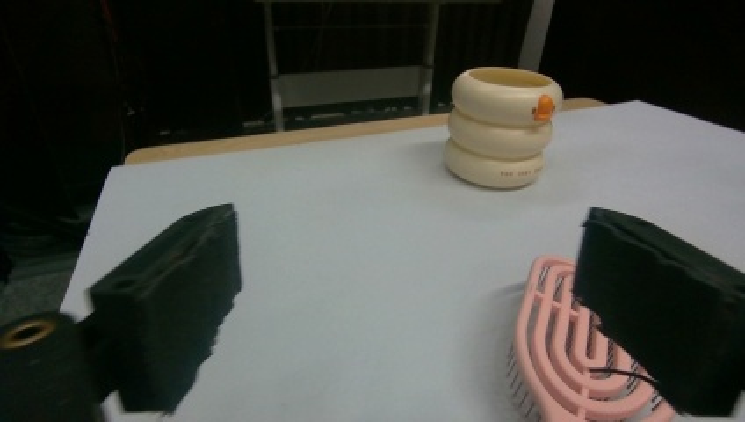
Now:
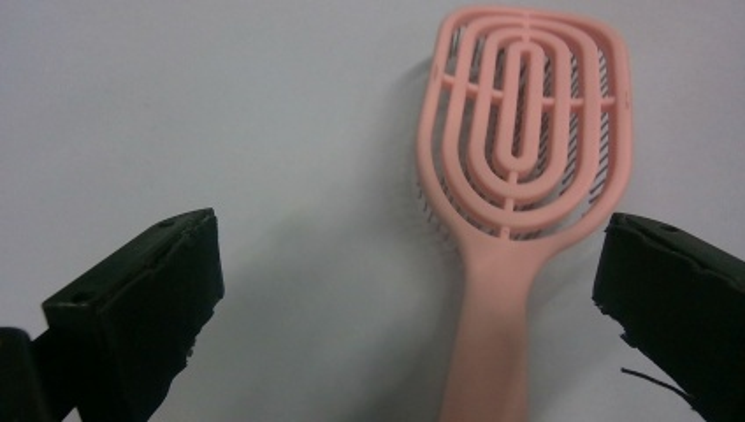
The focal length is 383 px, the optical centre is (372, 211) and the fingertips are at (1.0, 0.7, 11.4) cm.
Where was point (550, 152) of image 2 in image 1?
[616, 363]
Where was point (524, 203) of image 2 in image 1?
[596, 395]
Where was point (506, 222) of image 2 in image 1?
[583, 405]
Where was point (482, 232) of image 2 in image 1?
[563, 409]
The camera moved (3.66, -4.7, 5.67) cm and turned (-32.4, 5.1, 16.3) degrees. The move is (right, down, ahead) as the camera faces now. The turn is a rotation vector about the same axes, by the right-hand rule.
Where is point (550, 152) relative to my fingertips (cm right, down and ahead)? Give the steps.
Same point in image 1: (616, 363)
Lens distortion: small
Without the rotation = (616, 363) rotated by (32.4, -5.1, -16.3) degrees = (569, 74)
Shift in y = 74 - 152 = -78 px
Pixels from centre = 74 - 211 = -137 px
Depth = (focal length × move down - pixels from centre × move ahead) / shift = (383 × (-4.7) - (-137) × 5.67) / (-78) = (-1800.1 - (-776.79)) / (-78) = -1023.31 / (-78) = 13.1 cm
Right of the camera = (x - centre x) × depth / focal length = (550 - 372) × 13.1 / 383 = 6.1 cm
Down from the camera = (y - centre y) × depth / focal length = (152 - 211) × 13.1 / 383 = -2.0 cm
From the fingertips = (right, down, depth) - fingertips = (6.1, -2.0, 13.1) - (1.0, 0.7, 11.4) = (5.1, -2.7, 1.7) cm
Would closing now pinch that exact spot? no
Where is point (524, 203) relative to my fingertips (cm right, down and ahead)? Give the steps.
Same point in image 1: (596, 395)
Lens distortion: small
Without the rotation = (596, 395) rotated by (32.4, -5.1, -16.3) degrees = (551, 108)
Shift in y = 108 - 203 = -95 px
Pixels from centre = 108 - 211 = -103 px
Depth = (focal length × move down - pixels from centre × move ahead) / shift = (383 × (-4.7) - (-103) × 5.67) / (-95) = (-1800.1 - (-584.01)) / (-95) = -1216.09 / (-95) = 12.8 cm
Right of the camera = (x - centre x) × depth / focal length = (524 - 372) × 12.8 / 383 = 5.1 cm
Down from the camera = (y - centre y) × depth / focal length = (203 - 211) × 12.8 / 383 = -0.3 cm
From the fingertips = (right, down, depth) - fingertips = (5.1, -0.3, 12.8) - (1.0, 0.7, 11.4) = (4.1, -1.0, 1.4) cm
Would closing now pinch that exact spot? no
